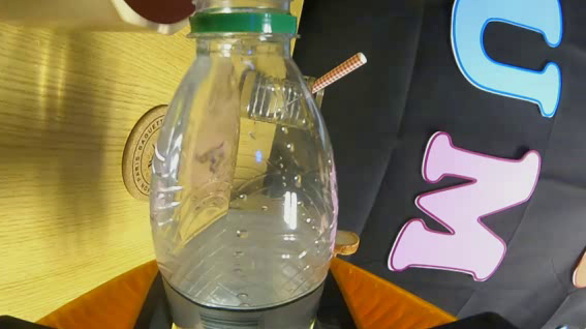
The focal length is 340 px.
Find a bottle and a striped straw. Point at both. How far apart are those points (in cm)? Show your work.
Bottle: at (245, 190), depth: about 9.2 cm
Striped straw: at (340, 71), depth: about 34.7 cm
Difference in the image plane: about 12.7 cm
Depth difference = 34.7 - 9.2 = 25.5 cm
Total distance = sqrt(difference in the image plane^2 + depth difference^2) = sqrt(12.7^2 + 25.5^2) = 28.5 cm
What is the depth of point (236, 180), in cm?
9.1
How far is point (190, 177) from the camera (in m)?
0.09
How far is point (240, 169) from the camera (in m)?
0.09
